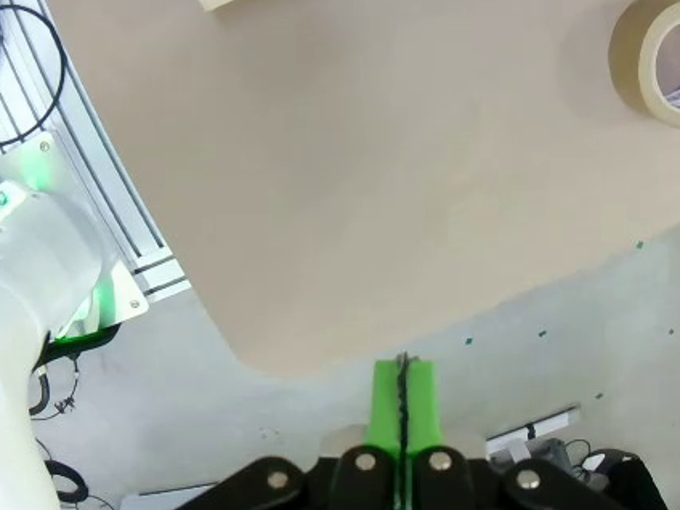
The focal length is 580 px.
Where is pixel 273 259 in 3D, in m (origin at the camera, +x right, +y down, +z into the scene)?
(-0.057, 0.004, 0.485)

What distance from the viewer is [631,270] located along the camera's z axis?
1661 mm

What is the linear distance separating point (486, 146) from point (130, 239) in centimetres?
40.0

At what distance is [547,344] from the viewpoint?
175.1cm

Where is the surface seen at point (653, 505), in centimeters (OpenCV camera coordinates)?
(118.8, 98.1, 182.9)

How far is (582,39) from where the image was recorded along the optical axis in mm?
420

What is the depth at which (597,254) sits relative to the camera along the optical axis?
1.688 ft

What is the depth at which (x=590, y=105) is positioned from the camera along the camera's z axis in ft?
1.467

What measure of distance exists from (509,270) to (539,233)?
1.74 inches

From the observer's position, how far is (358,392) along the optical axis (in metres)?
1.744

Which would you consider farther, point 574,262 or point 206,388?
point 206,388

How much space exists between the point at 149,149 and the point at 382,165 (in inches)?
7.36

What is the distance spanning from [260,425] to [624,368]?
4.187 ft

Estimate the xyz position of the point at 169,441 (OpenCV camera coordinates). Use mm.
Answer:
(-568, 618, 1778)

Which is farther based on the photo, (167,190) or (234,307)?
(234,307)

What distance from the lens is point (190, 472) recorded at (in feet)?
6.047

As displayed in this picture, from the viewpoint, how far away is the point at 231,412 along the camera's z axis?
1.740 m

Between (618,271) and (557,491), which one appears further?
(618,271)

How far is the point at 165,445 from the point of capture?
1784mm

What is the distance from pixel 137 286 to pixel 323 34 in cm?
37.7

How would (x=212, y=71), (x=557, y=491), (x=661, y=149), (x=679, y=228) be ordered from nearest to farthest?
(x=557, y=491)
(x=212, y=71)
(x=661, y=149)
(x=679, y=228)

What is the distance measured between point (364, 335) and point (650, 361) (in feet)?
5.754

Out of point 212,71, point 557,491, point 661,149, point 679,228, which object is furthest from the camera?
point 679,228
